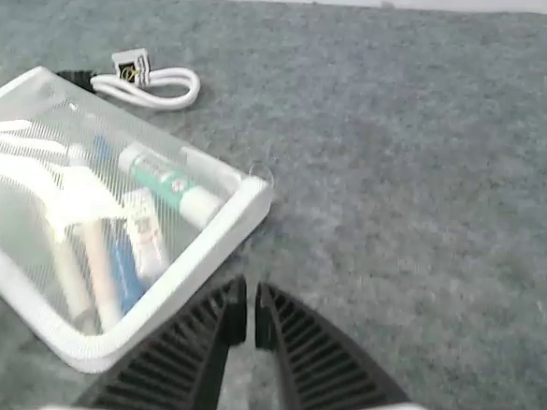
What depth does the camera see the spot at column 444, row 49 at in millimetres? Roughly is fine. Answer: 340mm or so.
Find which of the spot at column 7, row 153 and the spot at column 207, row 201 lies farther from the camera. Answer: The spot at column 7, row 153 lies farther out.
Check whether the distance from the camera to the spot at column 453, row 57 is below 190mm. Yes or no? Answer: No
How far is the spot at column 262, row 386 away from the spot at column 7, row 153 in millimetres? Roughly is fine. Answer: About 229mm apart.
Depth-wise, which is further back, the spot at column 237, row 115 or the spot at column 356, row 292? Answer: It would be the spot at column 237, row 115.
